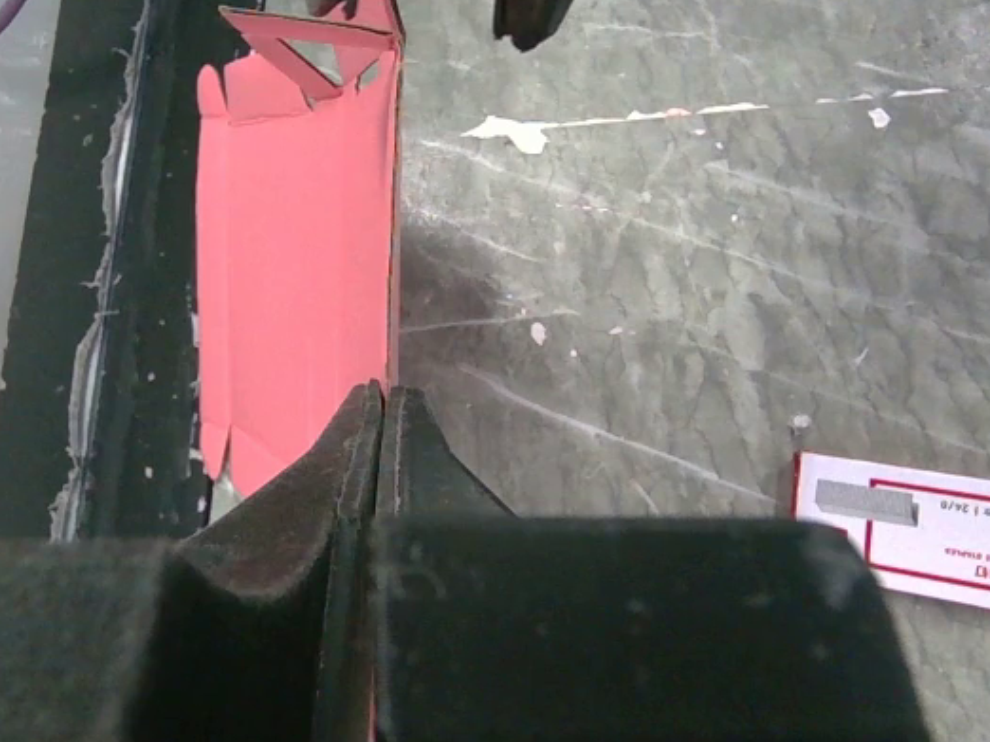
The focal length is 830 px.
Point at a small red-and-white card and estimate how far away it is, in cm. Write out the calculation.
Position in the image: (953, 536)
Opposite edges: (915, 592), (933, 473)
Span in the image = sqrt((933 - 915)^2 + (592 - 473)^2) = 120 px
True span: about 3.5 cm
Depth = focal length * true span / span in the image = 830 * 3.5 / 120 = 24.2 cm
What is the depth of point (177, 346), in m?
0.360
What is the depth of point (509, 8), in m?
0.148
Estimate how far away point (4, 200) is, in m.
0.409
